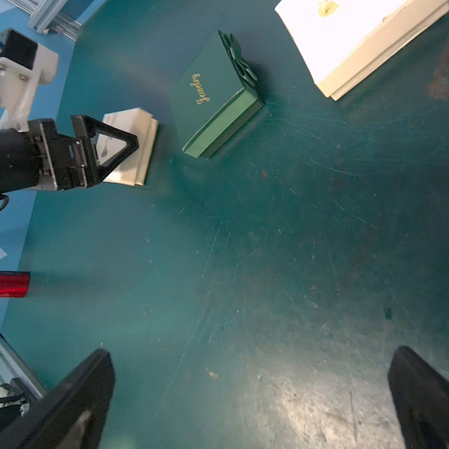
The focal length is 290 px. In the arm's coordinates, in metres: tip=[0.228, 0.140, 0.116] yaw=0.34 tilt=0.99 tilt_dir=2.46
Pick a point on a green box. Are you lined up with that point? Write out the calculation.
Green box: pixel (210, 107)
Spot straight below the gripper: (365, 349)
Offset right in the image: about -0.102 m
Offset up in the image: about 0.186 m
Image right, in the arm's axes = (cos(yaw), sin(yaw)) = (cos(0.34), sin(0.34)) = (0.943, 0.333)
Image up, in the arm's axes = (-sin(yaw), cos(yaw)) = (-0.333, 0.943)
Move = offset right * image right + offset up * image up = -0.102 * (0.943, 0.333) + 0.186 * (-0.333, 0.943) = (-0.158, 0.141) m
New position = tip + move = (0.228, 0.140) + (-0.158, 0.141) = (0.070, 0.281) m
Distance to move = sqrt((-0.158)^2 + 0.141^2) = 0.212 m
Lined up (within 0.02 m)? 0.212 >= 0.02, so no
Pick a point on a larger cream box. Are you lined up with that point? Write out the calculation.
Larger cream box: pixel (363, 18)
Spot straight below the gripper: (365, 349)
Offset right in the image: about 0.034 m
Offset up in the image: about 0.184 m
Image right, in the arm's axes = (cos(yaw), sin(yaw)) = (cos(0.34), sin(0.34)) = (0.943, 0.333)
Image up, in the arm's axes = (-sin(yaw), cos(yaw)) = (-0.333, 0.943)
Move = offset right * image right + offset up * image up = 0.034 * (0.943, 0.333) + 0.184 * (-0.333, 0.943) = (-0.029, 0.185) m
New position = tip + move = (0.228, 0.140) + (-0.029, 0.185) = (0.199, 0.325) m
Distance to move = sqrt((-0.029)^2 + 0.185^2) = 0.187 m
Lined up (within 0.02 m)? 0.187 >= 0.02, so no
